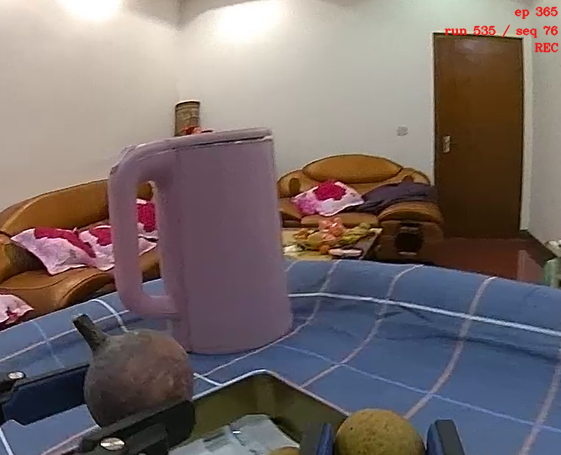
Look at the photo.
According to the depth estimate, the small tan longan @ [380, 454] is 0.10 m from the camera.
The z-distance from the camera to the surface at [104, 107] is 3.56 m.
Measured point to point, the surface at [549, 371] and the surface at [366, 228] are 2.19 m apart.
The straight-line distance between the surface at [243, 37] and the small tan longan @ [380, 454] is 4.80 m.
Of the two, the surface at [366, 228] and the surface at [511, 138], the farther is the surface at [511, 138].
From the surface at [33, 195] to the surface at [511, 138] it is 4.07 m.
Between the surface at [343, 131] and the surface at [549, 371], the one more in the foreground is the surface at [549, 371].
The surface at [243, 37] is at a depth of 4.42 m.
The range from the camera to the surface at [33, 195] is 2.82 m.
